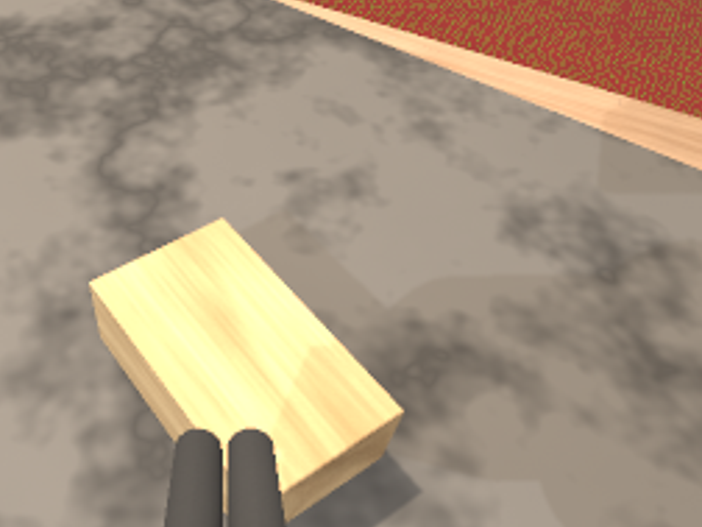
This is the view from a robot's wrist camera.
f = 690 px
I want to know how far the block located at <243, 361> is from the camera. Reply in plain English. Estimated at 182 mm.
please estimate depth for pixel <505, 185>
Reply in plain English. Somewhere near 291 mm.
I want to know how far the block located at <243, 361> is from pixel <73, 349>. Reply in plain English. It's about 64 mm.
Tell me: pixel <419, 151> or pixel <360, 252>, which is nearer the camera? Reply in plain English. That would be pixel <360, 252>.
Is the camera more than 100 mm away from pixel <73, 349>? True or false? true
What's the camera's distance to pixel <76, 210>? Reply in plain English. It's roughly 246 mm from the lens.
